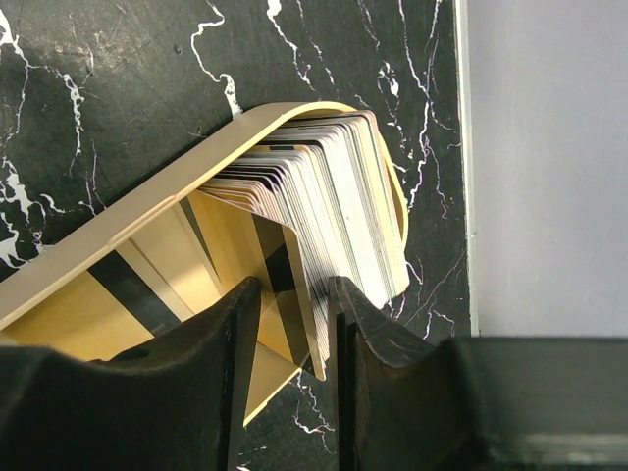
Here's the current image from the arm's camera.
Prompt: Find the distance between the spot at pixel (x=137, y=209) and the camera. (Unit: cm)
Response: 12.8 centimetres

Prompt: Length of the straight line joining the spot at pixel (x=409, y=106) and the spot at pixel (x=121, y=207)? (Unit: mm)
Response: 164 millimetres

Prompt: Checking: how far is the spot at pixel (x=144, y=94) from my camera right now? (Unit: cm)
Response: 14.7 centimetres

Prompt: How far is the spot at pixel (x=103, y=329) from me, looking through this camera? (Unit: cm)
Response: 15.9 centimetres

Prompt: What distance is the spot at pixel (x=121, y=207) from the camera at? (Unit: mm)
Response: 140 millimetres

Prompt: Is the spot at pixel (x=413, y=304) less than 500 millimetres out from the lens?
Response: Yes

